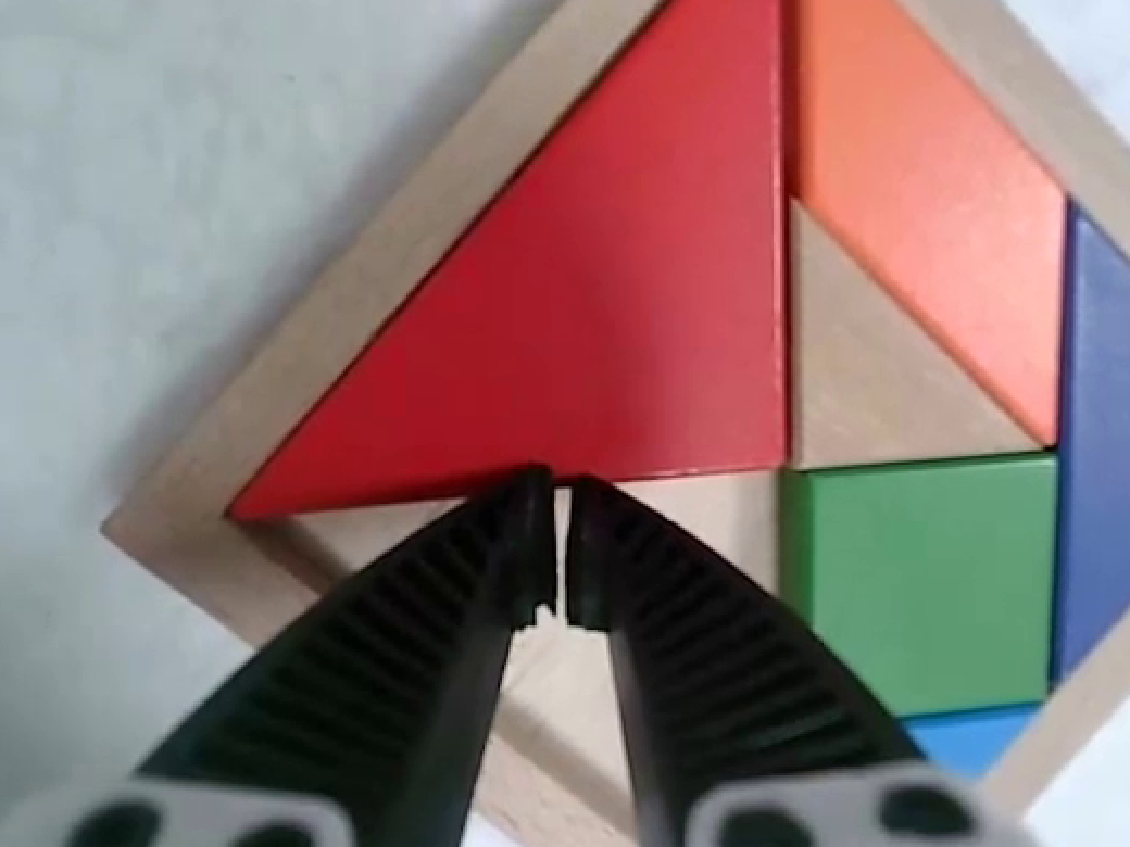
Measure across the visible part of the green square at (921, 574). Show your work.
True size ≈ 3.5 cm
Opposite edges: (913, 464), (932, 715)
Size in pixels = √((932 - 913)² + (715 - 464)²) = 252 px
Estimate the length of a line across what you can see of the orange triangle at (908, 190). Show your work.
True size ≈ 2.5 cm
Opposite edges: (846, 247), (996, 111)
Size in pixels = √((996 - 846)² + (247 - 111)²) = 202 px
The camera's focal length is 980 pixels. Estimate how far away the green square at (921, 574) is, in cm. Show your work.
Depth = focal length × true size / size in pixels = 980 × 3.5 / 252 = 13.6 cm
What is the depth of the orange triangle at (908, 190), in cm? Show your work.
Depth = focal length × true size / size in pixels = 980 × 2.5 / 202 = 12.1 cm
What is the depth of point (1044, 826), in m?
0.145
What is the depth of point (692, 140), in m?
0.119
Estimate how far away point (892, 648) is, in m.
0.131
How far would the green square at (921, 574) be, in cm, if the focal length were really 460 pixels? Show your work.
Depth = focal length × true size / size in pixels = 460 × 3.5 / 252 = 6.4 cm
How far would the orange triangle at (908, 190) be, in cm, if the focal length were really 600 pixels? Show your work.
Depth = focal length × true size / size in pixels = 600 × 2.5 / 202 = 7.4 cm
